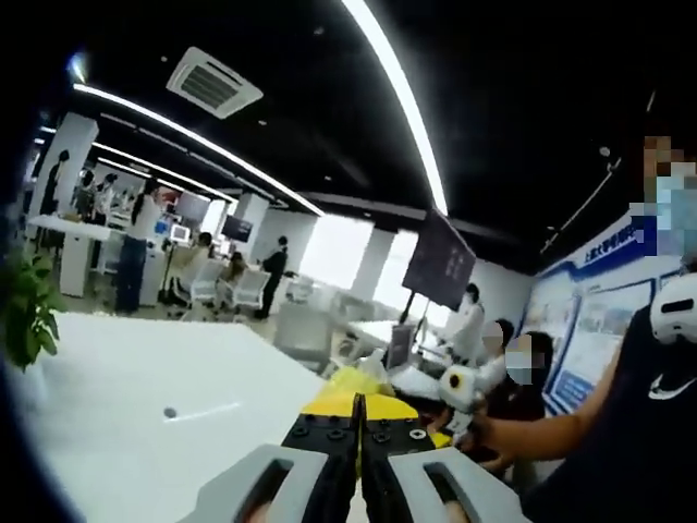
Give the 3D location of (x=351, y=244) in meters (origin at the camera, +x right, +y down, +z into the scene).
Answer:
(-0.199, -0.802, 5.114)

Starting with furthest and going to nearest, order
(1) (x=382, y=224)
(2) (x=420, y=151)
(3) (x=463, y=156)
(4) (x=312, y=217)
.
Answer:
1. (4) (x=312, y=217)
2. (1) (x=382, y=224)
3. (3) (x=463, y=156)
4. (2) (x=420, y=151)

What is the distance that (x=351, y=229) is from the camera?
5.186 metres

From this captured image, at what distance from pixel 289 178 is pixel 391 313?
11.100ft

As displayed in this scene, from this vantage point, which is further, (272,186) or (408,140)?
(272,186)

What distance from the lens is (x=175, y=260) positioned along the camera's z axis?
7.110ft

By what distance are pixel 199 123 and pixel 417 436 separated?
4.113 metres

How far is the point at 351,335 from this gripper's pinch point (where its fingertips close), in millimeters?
2350

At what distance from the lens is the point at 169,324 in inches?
29.84

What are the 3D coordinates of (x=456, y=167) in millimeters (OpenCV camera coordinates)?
(1112, -1303, 2256)

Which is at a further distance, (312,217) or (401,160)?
(312,217)

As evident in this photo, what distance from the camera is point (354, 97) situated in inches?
66.38

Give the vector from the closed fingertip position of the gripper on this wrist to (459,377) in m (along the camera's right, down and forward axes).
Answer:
(0.156, 0.100, 0.189)

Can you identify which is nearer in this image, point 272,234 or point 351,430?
point 351,430

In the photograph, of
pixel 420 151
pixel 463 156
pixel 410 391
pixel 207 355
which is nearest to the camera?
pixel 410 391

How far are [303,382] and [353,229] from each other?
4586mm

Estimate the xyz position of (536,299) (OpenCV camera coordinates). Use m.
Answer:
(2.798, 0.293, 2.871)

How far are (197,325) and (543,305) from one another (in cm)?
364.5

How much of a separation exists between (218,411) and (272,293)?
301.9cm

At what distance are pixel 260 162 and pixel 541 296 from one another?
5.317 m

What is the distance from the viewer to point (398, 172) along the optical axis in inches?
117.12

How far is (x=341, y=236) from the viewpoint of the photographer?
5232 millimetres

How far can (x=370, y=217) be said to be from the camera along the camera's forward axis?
16.293 feet

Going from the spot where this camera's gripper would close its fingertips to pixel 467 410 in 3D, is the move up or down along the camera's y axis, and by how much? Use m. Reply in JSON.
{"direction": "down", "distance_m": 0.145}

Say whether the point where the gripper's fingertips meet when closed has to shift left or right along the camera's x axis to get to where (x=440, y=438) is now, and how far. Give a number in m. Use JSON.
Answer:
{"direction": "right", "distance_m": 0.105}

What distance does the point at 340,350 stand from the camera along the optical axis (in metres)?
2.407

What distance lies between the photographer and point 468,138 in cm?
171.2
